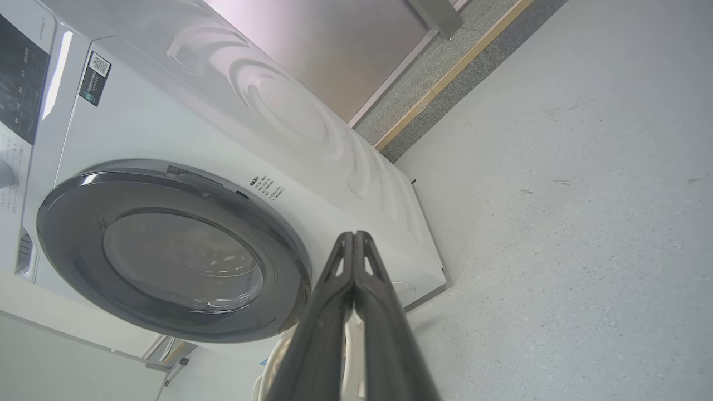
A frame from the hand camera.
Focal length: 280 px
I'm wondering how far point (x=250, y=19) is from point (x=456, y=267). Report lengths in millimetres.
1192 mm.
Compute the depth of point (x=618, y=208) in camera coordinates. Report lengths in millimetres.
450 mm.
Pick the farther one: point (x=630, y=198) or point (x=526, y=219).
Point (x=526, y=219).
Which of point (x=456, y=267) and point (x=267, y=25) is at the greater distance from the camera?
Point (x=267, y=25).
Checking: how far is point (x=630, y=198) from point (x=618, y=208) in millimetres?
25 mm.
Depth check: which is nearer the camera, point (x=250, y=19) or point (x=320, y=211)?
Point (x=320, y=211).
